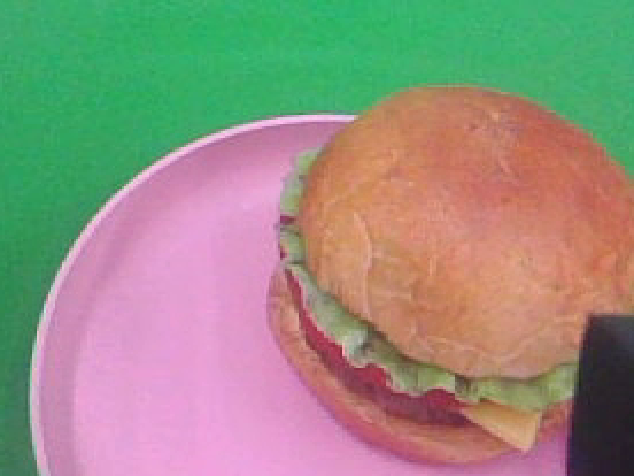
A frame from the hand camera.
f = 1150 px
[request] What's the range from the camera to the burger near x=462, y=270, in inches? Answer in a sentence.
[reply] The camera sees the burger near x=462, y=270 at a depth of 13.0 in.
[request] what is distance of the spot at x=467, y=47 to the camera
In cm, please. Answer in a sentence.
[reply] The spot at x=467, y=47 lies at roughly 50.1 cm from the camera.
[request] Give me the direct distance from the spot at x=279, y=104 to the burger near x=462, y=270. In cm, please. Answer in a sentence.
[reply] The spot at x=279, y=104 and the burger near x=462, y=270 sit about 16.5 cm from each other.
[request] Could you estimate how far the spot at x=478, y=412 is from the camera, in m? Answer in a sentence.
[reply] Along the camera's viewing axis, the spot at x=478, y=412 is 0.355 m out.
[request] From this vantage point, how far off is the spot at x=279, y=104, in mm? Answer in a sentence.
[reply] The spot at x=279, y=104 sits 472 mm from the camera.
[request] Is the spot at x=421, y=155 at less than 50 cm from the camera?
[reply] Yep.
